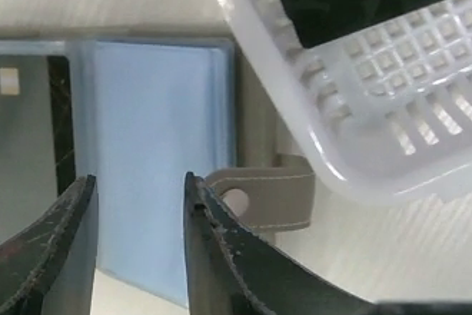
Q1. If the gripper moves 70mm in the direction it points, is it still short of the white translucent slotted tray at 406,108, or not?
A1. no

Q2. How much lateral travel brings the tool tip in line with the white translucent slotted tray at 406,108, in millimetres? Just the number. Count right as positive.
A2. +93

